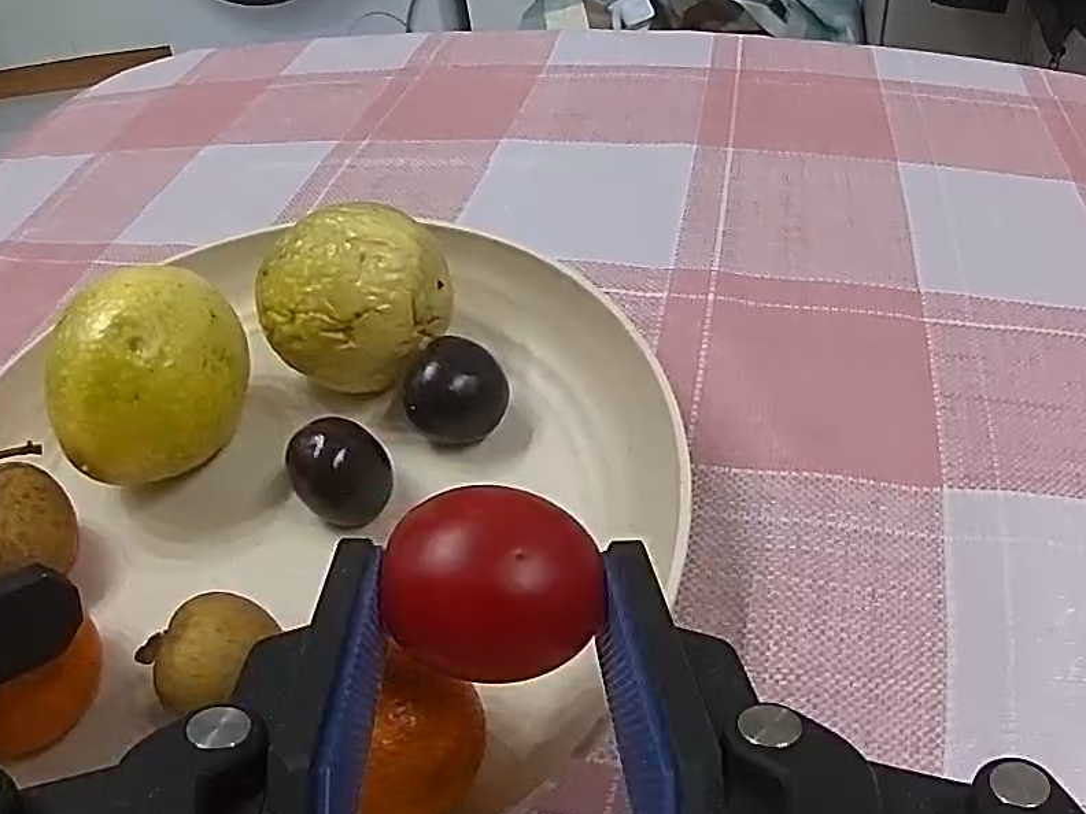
Q: Before I do anything, I need to know how wide the small red tomato seen at [491, 576] is.
1) 3.0 centimetres
2) 2.0 centimetres
A: 1) 3.0 centimetres
Q: What is the distance between the camera and the cream plate seen at [590, 433]?
1) 31.2 centimetres
2) 19.4 centimetres
3) 12.1 centimetres
A: 2) 19.4 centimetres
Q: How far from the camera would you say the dark glossy fruit seen at [339, 470] is?
1) 18.0 centimetres
2) 36.9 centimetres
3) 52.7 centimetres
4) 25.8 centimetres
A: 1) 18.0 centimetres
Q: Does the dark glossy fruit seen at [339, 470] fit in 6 centimetres of space side to side?
1) Yes
2) No
A: 1) Yes
Q: What's the depth of the small red tomato seen at [491, 576] in this frame?
1) 5.2 centimetres
2) 10.6 centimetres
A: 2) 10.6 centimetres
